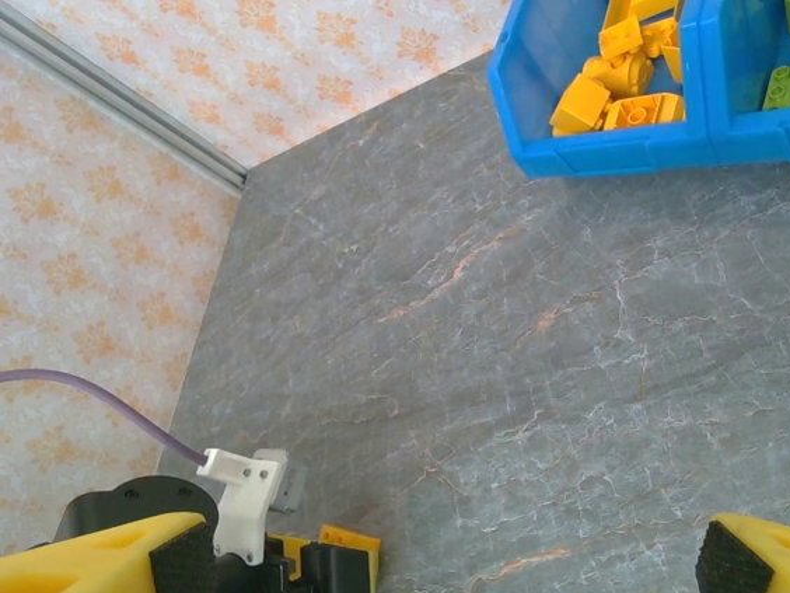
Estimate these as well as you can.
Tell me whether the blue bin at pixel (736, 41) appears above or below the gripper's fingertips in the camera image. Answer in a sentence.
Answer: In the camera image, the blue bin at pixel (736, 41) is above the gripper's fingertips.
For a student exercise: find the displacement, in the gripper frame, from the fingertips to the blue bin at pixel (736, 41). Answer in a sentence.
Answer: Move the gripper 16.9 cm right, 8.7 cm up and 30.1 cm forward.
